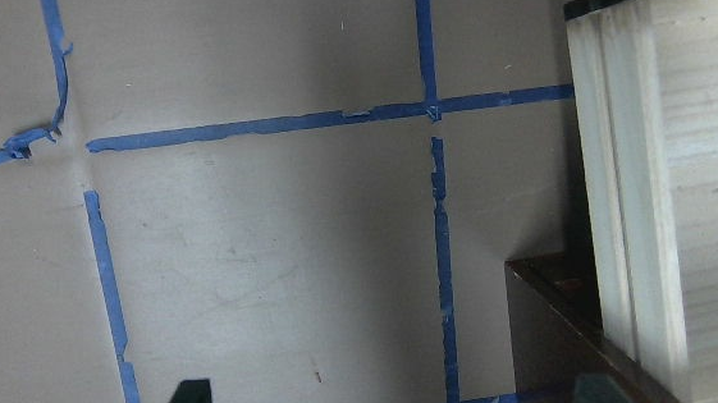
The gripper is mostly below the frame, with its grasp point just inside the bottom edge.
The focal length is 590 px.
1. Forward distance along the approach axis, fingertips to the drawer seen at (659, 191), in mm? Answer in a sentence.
The approach-axis offset between the TCP and the drawer seen at (659, 191) is 115 millimeters.
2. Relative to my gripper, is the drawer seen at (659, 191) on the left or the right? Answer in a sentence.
With respect to the fingers, the drawer seen at (659, 191) is located on the right.
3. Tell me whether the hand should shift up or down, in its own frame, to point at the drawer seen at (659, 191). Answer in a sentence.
For pointing at the drawer seen at (659, 191), the required vertical shift in the gripper frame is up.
